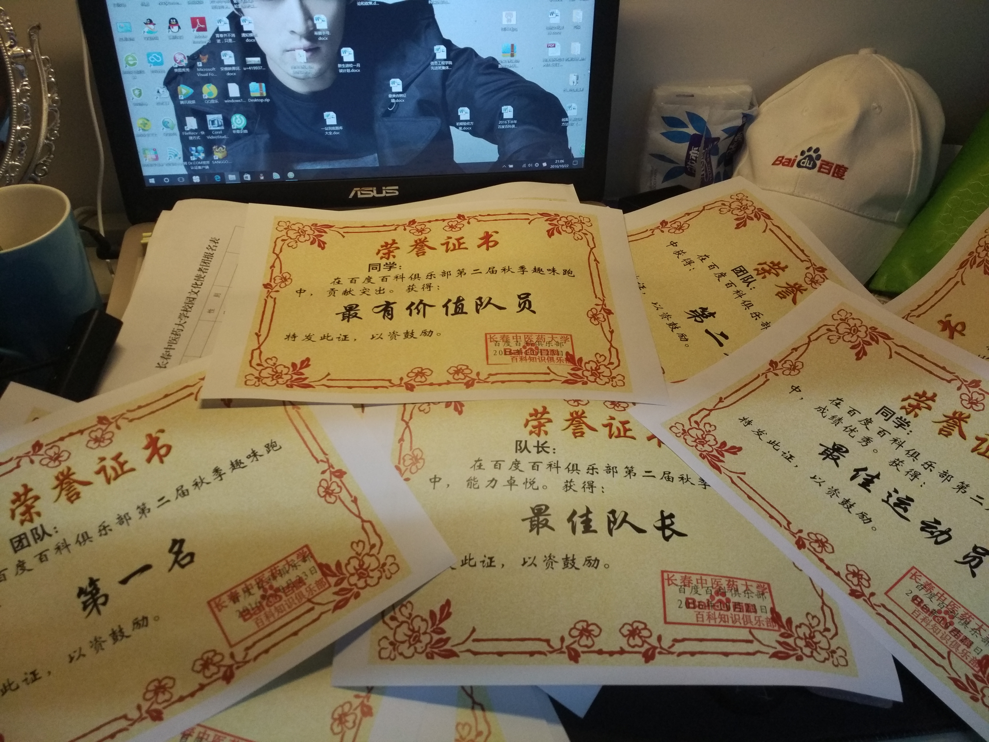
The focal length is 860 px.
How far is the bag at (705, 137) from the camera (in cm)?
74.0
